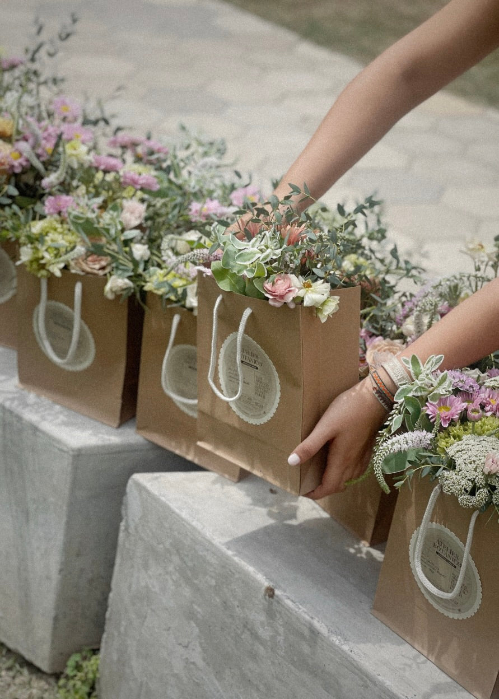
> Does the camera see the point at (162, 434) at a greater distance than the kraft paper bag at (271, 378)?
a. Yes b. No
a
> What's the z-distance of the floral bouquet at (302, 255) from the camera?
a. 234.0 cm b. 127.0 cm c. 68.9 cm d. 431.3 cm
b
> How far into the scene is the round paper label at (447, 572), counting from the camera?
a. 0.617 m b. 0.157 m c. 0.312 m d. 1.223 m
d
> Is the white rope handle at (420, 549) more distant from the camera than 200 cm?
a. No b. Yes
a
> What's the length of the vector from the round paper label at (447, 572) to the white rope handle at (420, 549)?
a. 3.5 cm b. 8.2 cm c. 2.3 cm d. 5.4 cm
a
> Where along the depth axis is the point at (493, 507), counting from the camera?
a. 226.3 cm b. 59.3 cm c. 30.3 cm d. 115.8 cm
d
